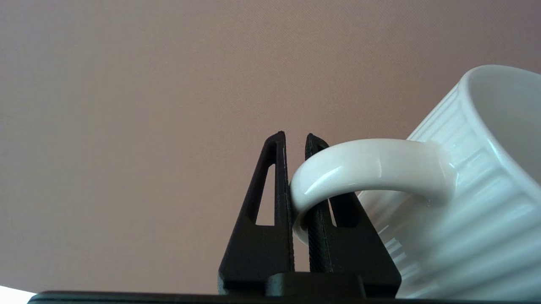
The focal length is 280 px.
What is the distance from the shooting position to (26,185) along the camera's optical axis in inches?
11.94

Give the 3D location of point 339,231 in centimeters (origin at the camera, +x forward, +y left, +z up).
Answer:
(8.4, -2.1, -2.3)

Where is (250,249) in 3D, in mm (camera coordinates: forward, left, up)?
(76, 6, -26)

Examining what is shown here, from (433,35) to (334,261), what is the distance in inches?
9.85

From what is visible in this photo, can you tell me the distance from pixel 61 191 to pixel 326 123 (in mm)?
303

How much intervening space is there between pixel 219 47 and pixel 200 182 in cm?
14.2

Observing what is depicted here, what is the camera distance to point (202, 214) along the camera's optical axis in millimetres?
318

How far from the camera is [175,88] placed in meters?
0.272

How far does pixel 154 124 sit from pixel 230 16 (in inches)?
5.17

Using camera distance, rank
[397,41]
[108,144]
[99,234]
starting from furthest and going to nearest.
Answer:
[99,234]
[108,144]
[397,41]

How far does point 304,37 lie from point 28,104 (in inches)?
11.13

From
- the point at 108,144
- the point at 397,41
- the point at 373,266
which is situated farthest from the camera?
the point at 108,144

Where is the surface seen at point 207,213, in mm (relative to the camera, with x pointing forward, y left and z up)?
(317, 74, -67)

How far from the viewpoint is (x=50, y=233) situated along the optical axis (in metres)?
0.325

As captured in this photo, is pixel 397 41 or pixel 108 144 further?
pixel 108 144

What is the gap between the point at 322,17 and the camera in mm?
247

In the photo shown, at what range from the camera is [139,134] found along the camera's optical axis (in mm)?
287

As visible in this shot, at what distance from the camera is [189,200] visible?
0.312 m

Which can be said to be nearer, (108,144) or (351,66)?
(351,66)

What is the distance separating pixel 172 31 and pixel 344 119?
18.4 cm

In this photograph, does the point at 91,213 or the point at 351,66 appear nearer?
the point at 351,66

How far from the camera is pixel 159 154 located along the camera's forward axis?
294 millimetres

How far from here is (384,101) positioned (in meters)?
0.265
